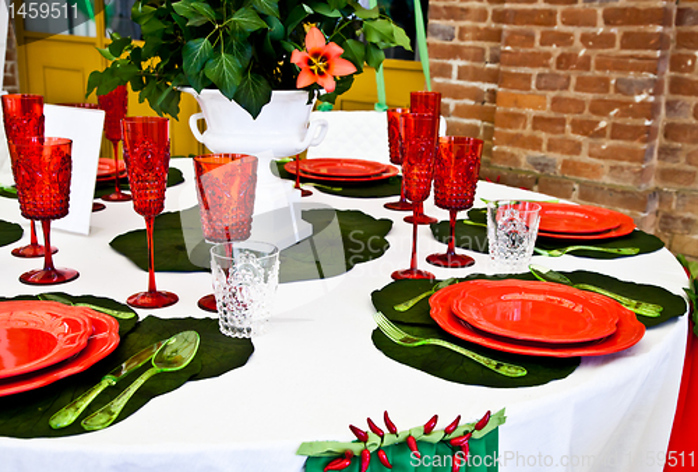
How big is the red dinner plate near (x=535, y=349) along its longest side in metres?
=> 0.26 metres
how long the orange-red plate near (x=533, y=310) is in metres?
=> 0.22 metres
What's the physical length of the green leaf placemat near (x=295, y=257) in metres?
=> 0.45 metres
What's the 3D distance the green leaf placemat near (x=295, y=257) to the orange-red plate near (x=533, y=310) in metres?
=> 0.43 metres
